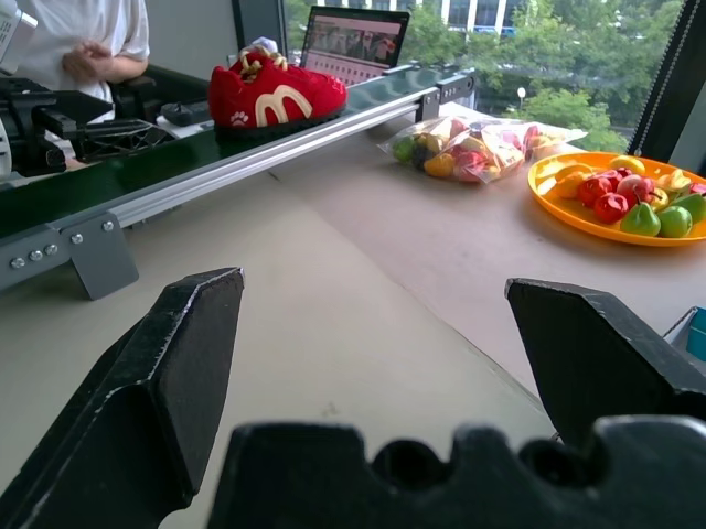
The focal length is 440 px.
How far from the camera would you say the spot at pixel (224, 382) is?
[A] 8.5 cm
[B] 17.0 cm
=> A
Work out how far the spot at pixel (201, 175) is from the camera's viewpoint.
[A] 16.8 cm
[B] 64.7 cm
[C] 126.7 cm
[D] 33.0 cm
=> D
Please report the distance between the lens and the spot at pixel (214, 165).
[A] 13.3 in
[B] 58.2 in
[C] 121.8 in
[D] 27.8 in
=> A
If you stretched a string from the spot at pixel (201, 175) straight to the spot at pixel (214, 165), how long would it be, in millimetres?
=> 14 mm.
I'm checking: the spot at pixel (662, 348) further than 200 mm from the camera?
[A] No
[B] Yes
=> A
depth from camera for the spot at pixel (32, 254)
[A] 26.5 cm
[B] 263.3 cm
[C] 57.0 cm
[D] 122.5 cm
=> A
